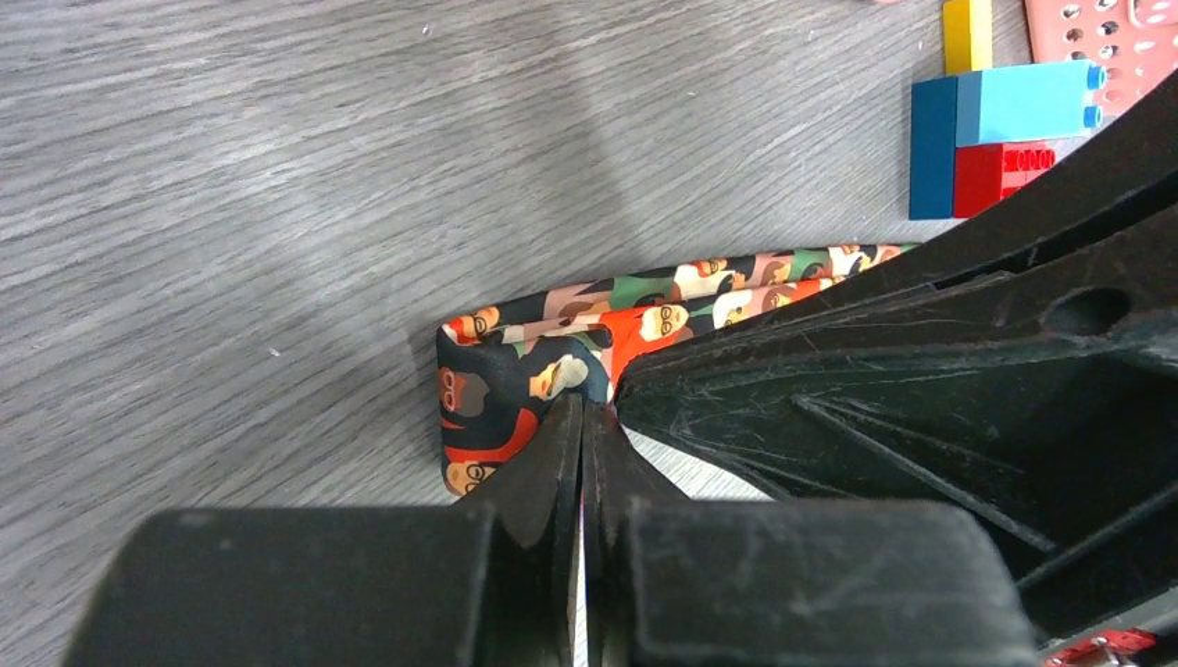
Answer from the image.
> what is distance of the red block located at <995, 167> to the camera
Write numbers in words.
Twenty-six centimetres
> what is distance of the blue block located at <1024, 103> to the camera
Write numbers in words.
Twenty-six centimetres
> Not the length, the width: how wide is the blue block located at <1024, 103>? Write numbers in words.
Three centimetres
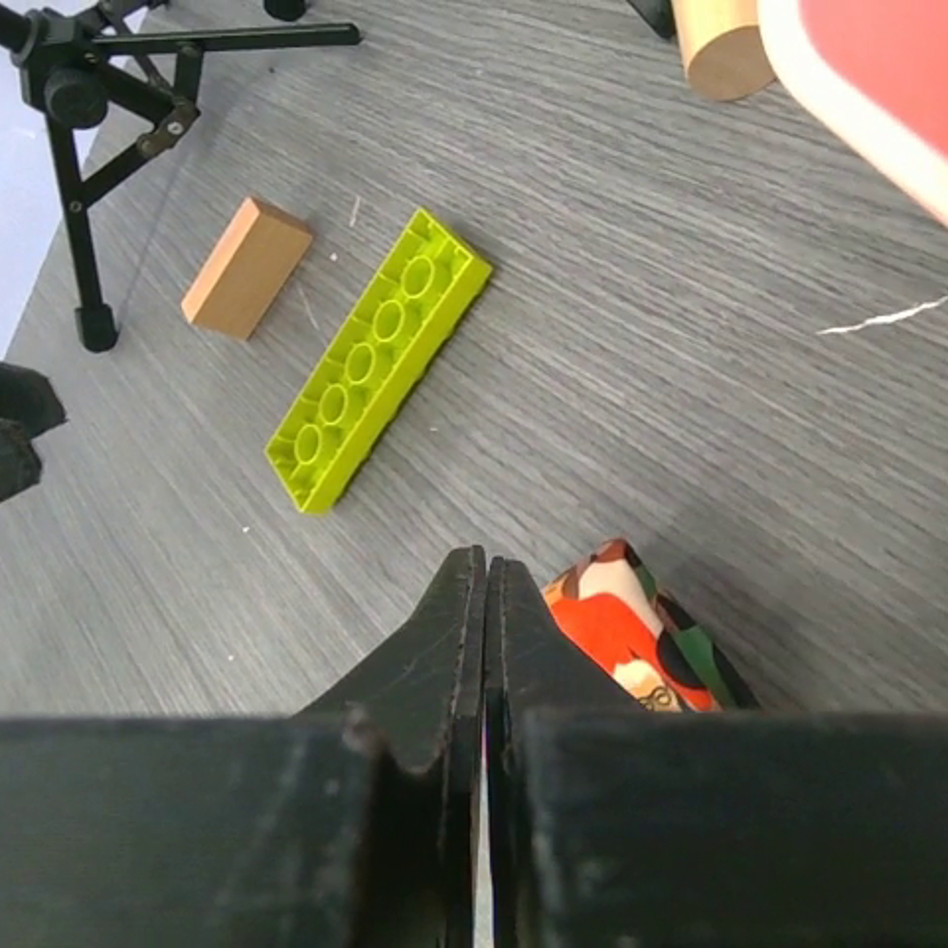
> what is distance of the pale wooden roller to the camera
Write numbers in words.
Twenty centimetres
> what is distance of the small wooden block located at <243, 275> to the camera
Write numbers in words.
Thirty-one centimetres
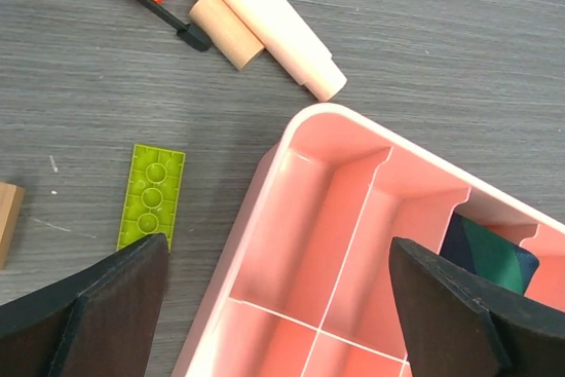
> what is distance of the pink basket to the camera
Write numbers in words.
Twenty-six centimetres
> what is distance of the pale wooden roller located at <213, 14> to the camera
Write numbers in words.
Twenty-nine centimetres
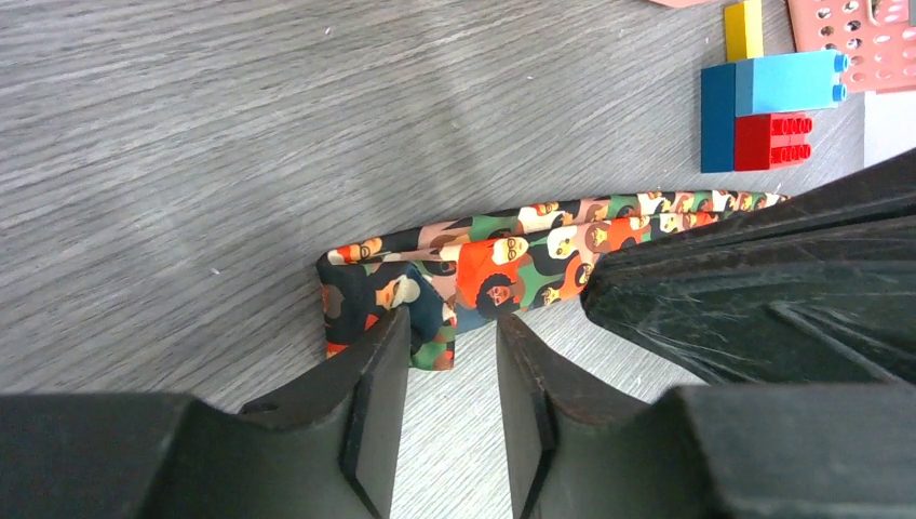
> what is distance of the red block located at <771, 146> to the camera
Write numbers in words.
Twenty-seven centimetres
> what is distance of the blue block located at <783, 81> to the camera
Write numbers in words.
Twenty-six centimetres
